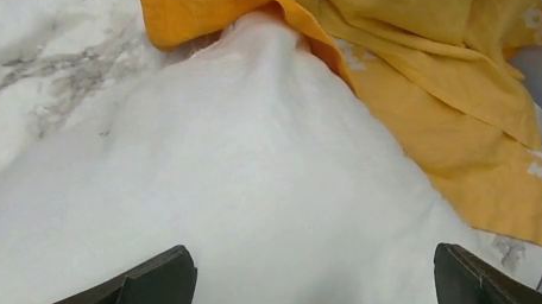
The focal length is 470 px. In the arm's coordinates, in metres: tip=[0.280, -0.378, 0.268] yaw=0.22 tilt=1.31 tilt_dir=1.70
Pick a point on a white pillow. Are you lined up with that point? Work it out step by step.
White pillow: pixel (243, 156)
Going straight down, the gripper lands at: (288, 278)
Gap right in the image ≈ -0.020 m
Gap up in the image ≈ 0.052 m
Image right, in the arm's axes = (cos(yaw), sin(yaw)) = (cos(0.22), sin(0.22)) = (0.976, 0.218)
Image up, in the arm's axes = (-sin(yaw), cos(yaw)) = (-0.218, 0.976)
Move = gap right * image right + gap up * image up = -0.020 * (0.976, 0.218) + 0.052 * (-0.218, 0.976) = (-0.031, 0.046) m
New position = tip + move = (0.280, -0.378) + (-0.031, 0.046) = (0.249, -0.332) m
Length of the move = sqrt((-0.031)^2 + 0.046^2) = 0.055 m
Lined up (within 0.02 m)? 0.055 >= 0.02, so no
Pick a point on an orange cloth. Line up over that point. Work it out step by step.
Orange cloth: pixel (422, 36)
Going straight down, the gripper lands at: (288, 278)
Gap right in the image ≈ 0.189 m
Gap up in the image ≈ 0.337 m
Image right, in the arm's axes = (cos(yaw), sin(yaw)) = (cos(0.22), sin(0.22)) = (0.976, 0.218)
Image up, in the arm's axes = (-sin(yaw), cos(yaw)) = (-0.218, 0.976)
Move = gap right * image right + gap up * image up = 0.189 * (0.976, 0.218) + 0.337 * (-0.218, 0.976) = (0.111, 0.370) m
New position = tip + move = (0.280, -0.378) + (0.111, 0.370) = (0.391, -0.008) m
Length of the move = sqrt(0.111^2 + 0.370^2) = 0.386 m
Lined up before moving (within 0.02 m)? 0.386 >= 0.02, so no
